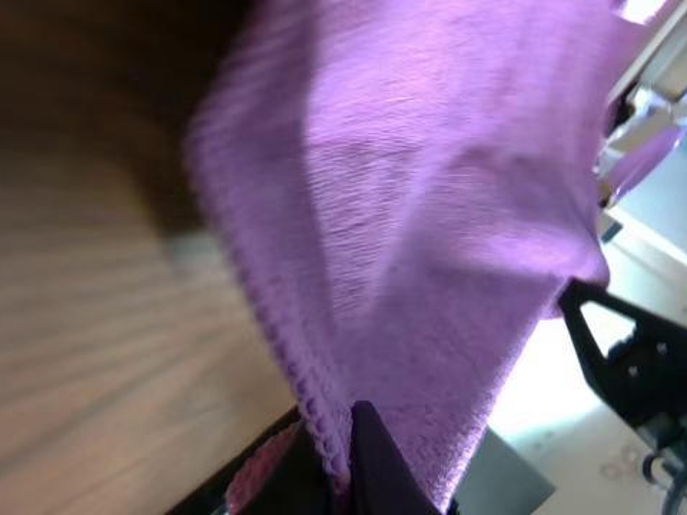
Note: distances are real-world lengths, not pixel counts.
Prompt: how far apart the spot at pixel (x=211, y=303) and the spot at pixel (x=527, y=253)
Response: 0.151 m

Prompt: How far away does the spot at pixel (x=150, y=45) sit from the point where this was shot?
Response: 0.068 m

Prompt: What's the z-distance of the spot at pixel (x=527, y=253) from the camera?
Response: 0.222 m

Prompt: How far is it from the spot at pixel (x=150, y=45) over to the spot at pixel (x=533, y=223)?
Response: 0.192 m

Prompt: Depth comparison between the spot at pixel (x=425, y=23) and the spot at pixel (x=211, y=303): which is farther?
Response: The spot at pixel (x=211, y=303)

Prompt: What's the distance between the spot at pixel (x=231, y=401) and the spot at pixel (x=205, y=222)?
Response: 0.163 m

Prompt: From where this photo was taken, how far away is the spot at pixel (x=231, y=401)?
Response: 0.248 m

